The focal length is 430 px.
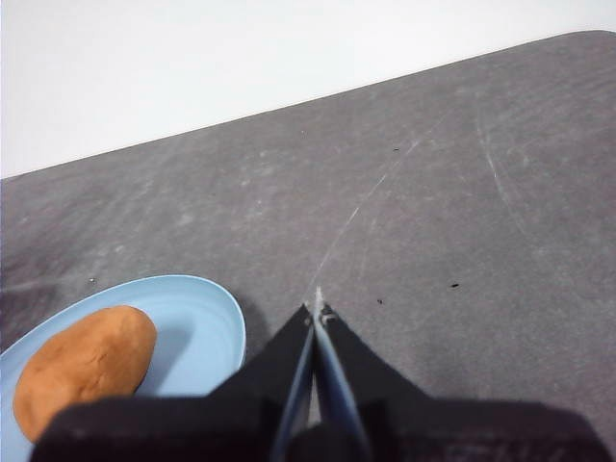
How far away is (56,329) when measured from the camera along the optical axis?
0.338 m

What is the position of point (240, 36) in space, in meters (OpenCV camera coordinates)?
(-0.122, -0.314, 0.705)

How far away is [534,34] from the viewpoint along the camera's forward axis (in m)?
0.714

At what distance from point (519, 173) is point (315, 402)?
0.973 ft

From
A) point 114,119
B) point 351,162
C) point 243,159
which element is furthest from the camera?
point 114,119

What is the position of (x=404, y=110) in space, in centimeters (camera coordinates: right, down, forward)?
(12.4, -16.6, 60.3)

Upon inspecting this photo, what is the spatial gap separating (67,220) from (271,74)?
1.287 feet

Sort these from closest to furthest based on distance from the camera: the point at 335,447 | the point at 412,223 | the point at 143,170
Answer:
the point at 335,447, the point at 412,223, the point at 143,170

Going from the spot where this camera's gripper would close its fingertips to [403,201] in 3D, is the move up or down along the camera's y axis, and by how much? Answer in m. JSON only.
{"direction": "up", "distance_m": 0.052}

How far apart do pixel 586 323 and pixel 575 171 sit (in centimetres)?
17.9

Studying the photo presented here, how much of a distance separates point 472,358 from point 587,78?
0.459 metres

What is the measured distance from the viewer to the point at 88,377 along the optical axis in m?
0.242

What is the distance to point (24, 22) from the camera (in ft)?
2.248

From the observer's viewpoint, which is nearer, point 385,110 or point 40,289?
point 40,289

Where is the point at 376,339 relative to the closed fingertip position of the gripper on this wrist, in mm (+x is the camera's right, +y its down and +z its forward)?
(39, 44, 144)

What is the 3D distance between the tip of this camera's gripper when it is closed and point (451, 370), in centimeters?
14.7

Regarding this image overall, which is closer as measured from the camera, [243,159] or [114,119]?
[243,159]

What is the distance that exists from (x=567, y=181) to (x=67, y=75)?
759mm

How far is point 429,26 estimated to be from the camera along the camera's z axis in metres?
0.703

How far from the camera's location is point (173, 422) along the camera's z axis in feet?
0.175

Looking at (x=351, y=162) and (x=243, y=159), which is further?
(x=243, y=159)

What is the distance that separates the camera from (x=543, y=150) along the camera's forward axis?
420mm

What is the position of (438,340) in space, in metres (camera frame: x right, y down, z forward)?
(0.075, 0.068, 0.265)

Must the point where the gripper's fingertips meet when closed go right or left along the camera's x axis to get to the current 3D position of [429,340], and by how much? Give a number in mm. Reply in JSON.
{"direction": "right", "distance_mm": 70}

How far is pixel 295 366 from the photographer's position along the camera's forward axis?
90mm

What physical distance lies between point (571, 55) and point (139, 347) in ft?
2.207

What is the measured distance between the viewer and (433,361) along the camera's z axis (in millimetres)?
254
